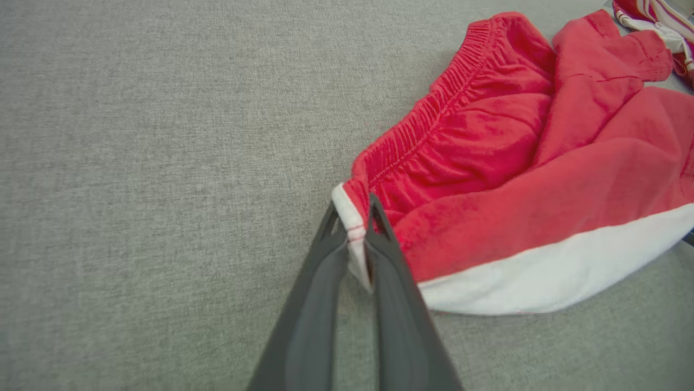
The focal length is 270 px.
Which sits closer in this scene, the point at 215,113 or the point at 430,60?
the point at 215,113

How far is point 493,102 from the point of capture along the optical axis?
0.477ft

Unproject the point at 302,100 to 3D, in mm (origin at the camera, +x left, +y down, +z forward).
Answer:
(25, -48, 148)

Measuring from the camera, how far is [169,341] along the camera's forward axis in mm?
92

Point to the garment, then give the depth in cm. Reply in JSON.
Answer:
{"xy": [515, 180], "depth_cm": 11.7}

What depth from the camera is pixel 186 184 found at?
115 millimetres

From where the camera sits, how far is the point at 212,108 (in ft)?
0.440

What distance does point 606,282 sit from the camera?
5.26 inches

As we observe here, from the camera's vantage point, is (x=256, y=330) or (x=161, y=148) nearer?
(x=256, y=330)

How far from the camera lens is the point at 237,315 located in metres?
0.100

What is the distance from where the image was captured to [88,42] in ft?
0.458

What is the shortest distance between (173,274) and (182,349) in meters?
0.027

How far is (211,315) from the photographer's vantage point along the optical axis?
9.8cm

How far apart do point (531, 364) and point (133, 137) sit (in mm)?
214

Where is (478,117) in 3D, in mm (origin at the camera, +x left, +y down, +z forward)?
(-70, -37, 141)

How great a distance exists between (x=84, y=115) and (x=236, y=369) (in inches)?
5.27

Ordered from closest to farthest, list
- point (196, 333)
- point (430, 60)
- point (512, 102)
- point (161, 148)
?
point (196, 333) → point (161, 148) → point (512, 102) → point (430, 60)

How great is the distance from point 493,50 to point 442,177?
4.04 inches
